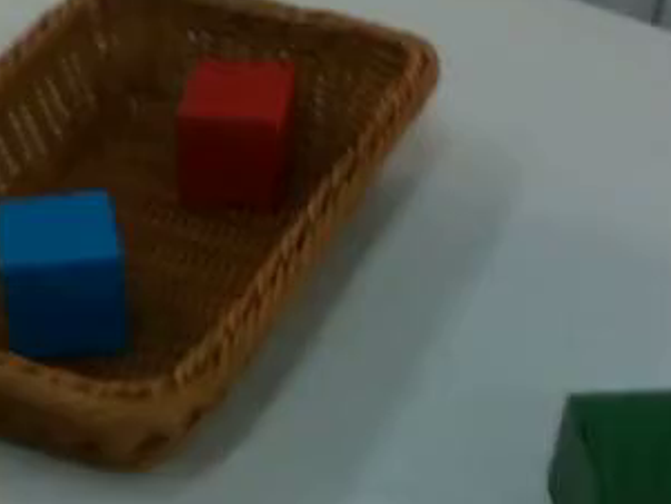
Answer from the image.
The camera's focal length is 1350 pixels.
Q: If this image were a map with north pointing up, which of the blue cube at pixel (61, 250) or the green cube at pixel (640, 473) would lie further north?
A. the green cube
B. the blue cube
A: B
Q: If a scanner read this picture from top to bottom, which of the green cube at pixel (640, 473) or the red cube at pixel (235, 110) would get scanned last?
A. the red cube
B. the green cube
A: B
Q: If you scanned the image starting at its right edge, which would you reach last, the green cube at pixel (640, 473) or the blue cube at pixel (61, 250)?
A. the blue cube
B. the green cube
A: A
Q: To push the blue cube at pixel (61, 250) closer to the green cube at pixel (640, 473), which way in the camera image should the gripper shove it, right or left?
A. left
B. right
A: B
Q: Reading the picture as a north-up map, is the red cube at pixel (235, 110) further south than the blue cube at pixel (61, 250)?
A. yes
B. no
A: B
